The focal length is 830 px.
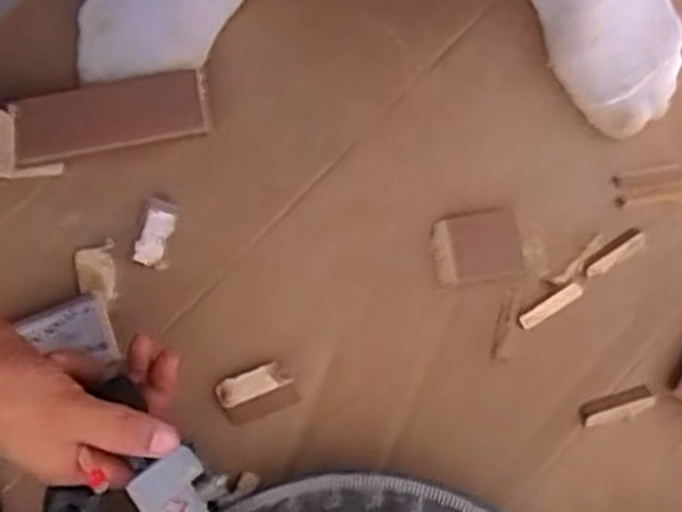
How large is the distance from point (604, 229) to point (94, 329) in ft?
1.178

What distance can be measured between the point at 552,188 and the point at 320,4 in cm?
23.1

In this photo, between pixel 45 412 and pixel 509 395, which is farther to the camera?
pixel 509 395

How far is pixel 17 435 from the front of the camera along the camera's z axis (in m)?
0.466

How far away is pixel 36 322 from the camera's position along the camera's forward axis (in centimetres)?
56.6

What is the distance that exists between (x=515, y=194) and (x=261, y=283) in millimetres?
194

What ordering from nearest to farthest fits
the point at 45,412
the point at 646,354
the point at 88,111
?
1. the point at 45,412
2. the point at 646,354
3. the point at 88,111

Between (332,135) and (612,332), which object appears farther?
(332,135)

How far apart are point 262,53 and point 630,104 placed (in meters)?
0.279

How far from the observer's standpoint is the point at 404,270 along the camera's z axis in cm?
58.8

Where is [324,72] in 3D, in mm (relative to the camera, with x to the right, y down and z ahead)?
(-12, -140, 636)

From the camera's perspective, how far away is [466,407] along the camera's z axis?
0.557 m

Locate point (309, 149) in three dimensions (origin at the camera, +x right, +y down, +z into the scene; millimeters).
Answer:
(-23, -80, 623)

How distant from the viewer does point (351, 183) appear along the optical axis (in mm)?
610

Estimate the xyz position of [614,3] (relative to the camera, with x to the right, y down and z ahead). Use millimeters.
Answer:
(199, -184, 594)

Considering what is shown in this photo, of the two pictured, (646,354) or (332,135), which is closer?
(646,354)

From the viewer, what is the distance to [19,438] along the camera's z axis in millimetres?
466

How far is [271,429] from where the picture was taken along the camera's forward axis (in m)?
0.573

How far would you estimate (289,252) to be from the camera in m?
0.602

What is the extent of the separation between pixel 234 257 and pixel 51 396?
0.594ft

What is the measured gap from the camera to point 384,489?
0.506 m

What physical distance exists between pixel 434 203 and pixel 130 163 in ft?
0.745

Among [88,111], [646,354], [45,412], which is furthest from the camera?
[88,111]
